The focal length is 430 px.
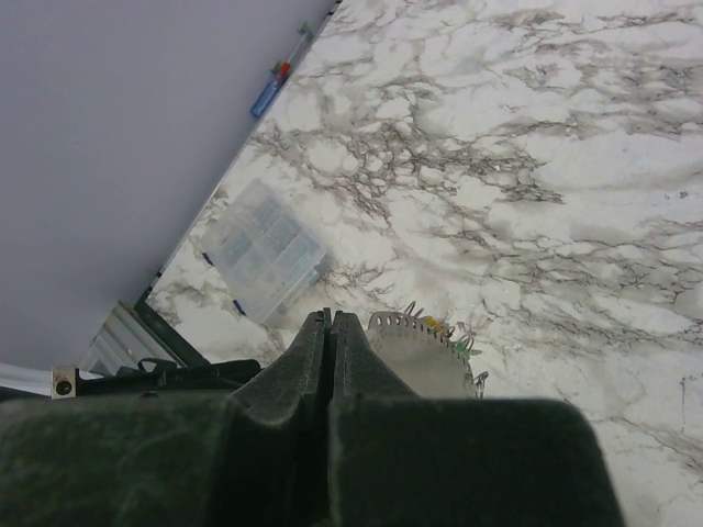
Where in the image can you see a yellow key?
(435, 322)

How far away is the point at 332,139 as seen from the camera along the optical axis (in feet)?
2.21

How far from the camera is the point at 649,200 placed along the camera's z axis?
1.371 ft

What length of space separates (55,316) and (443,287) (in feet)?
2.09

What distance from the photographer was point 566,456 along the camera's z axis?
30mm

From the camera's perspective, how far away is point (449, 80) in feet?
1.98

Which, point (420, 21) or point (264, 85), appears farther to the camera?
point (264, 85)

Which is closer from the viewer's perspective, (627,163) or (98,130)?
(627,163)

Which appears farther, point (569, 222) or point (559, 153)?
point (559, 153)

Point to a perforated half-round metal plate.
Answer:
(423, 350)

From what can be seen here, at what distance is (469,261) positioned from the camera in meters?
0.48

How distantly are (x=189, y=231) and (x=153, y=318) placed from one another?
0.538 ft

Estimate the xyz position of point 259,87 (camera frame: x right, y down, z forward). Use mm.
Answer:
(-184, -347, 830)

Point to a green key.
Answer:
(461, 346)

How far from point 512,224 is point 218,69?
1.928 feet

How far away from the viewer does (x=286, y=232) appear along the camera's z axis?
59.3 cm

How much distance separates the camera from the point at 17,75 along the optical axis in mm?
565

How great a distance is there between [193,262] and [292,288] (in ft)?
0.82

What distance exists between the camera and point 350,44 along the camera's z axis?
0.75m

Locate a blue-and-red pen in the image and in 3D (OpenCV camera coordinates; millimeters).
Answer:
(267, 97), at (-167, -324, 819)

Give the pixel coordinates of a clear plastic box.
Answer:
(264, 250)

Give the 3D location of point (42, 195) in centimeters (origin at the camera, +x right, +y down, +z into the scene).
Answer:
(-46.4, -10.5, 63.2)
